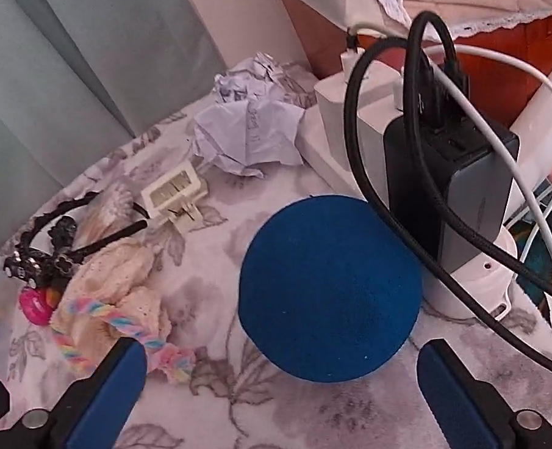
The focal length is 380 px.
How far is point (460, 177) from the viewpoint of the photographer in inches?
4.46

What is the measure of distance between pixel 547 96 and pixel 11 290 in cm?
52.6

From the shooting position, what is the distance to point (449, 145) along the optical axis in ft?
0.38

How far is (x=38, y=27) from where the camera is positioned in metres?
0.28

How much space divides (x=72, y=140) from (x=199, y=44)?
19.0cm

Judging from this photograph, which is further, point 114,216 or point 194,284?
point 114,216

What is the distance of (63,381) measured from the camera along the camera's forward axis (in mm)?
257

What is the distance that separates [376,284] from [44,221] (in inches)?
14.11

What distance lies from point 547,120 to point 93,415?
0.796 ft

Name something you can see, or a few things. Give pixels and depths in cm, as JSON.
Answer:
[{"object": "blue ball", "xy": [327, 288], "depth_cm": 14.7}, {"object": "black charger", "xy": [449, 172], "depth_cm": 11.3}]

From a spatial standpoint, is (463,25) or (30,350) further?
(30,350)

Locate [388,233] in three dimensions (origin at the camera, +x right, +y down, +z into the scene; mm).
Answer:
(46, 3, 148)

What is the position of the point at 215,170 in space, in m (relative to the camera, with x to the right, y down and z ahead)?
(-0.054, -0.048, 0.330)

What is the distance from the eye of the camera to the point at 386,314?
0.485 ft

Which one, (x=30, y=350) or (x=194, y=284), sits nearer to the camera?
(x=194, y=284)

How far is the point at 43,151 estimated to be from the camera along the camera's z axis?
1.307ft

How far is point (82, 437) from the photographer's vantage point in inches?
2.56

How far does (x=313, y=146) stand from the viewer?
24.8 cm
